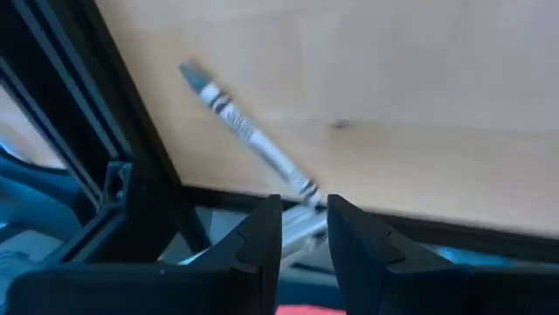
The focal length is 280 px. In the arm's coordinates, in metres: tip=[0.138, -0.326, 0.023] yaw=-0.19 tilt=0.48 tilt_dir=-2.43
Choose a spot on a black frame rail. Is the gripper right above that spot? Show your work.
Black frame rail: pixel (66, 80)
Spot straight below the gripper: (326, 150)
Error right in the picture ≈ -0.138 m
Error up in the picture ≈ 0.023 m
Picture right, in the arm's axes = (cos(yaw), sin(yaw)) = (cos(-0.19), sin(-0.19)) = (0.982, -0.189)
Picture up, in the arm's axes = (-sin(yaw), cos(yaw)) = (0.189, 0.982)
Move = error right · picture right + error up · picture up = -0.138 · (0.982, -0.189) + 0.023 · (0.189, 0.982) = (-0.131, 0.049) m
Goal = tip + move = (0.138, -0.326) + (-0.131, 0.049) = (0.007, -0.277) m
Length of the move = √((-0.131)² + 0.049²) = 0.140 m
Lined up (within 0.02 m)? 0.140 ≥ 0.02, so no
